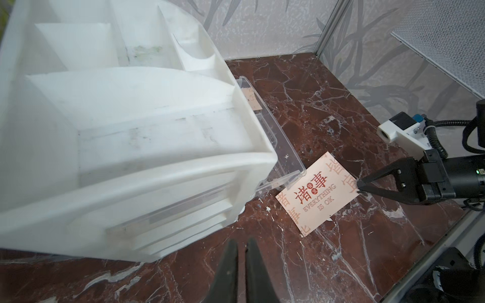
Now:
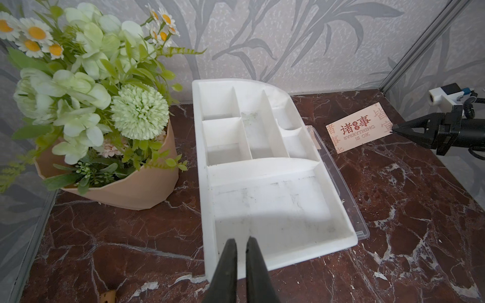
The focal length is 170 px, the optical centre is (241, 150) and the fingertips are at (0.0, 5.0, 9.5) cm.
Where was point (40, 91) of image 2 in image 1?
out of view
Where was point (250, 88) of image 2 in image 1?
[140, 5]
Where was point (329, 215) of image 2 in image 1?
[250, 144]
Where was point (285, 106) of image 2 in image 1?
[199, 40]
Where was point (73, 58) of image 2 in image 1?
out of view
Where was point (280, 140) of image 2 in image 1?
[179, 59]
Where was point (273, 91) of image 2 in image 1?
[174, 12]
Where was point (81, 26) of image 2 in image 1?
out of view
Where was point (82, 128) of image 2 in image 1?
out of view
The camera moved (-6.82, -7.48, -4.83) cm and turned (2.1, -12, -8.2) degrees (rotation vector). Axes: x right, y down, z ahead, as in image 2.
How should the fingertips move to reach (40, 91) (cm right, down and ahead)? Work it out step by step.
Match in image 1: out of view, so can't triangulate
Depth ≈ 15.1 cm
Right of the camera ≈ -17.9 cm
Down from the camera ≈ -5.0 cm
From the fingertips = (right, down, depth) - fingertips = (-17.9, -5.0, 15.1) - (0.0, 5.0, 9.5) = (-17.9, -10.0, 5.6) cm
Between the fingers? no
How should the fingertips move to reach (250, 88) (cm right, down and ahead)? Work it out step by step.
Match in image 1: (140, 5)
Lens distortion: small
Corrected for the turn = (140, 5) rotated by (-2.1, 12, 8.2) degrees = (204, 17)
Shift in y = 17 - 88 = -71 px
Pixels from centre = 17 - 150 = -133 px
Depth = (focal length · move down - pixels from centre · move ahead) / shift = (170 · (-7.48) - (-133) · (-4.83)) / (-71) = (-1271.6 - 642.39) / (-71) = -1913.99 / (-71) = 27.0 cm
Right of the camera ≈ 1.5 cm
Down from the camera ≈ -9.1 cm
From the fingertips = (right, down, depth) - fingertips = (1.5, -9.1, 27.0) - (0.0, 5.0, 9.5) = (1.5, -14.1, 17.5) cm
Between the fingers? no
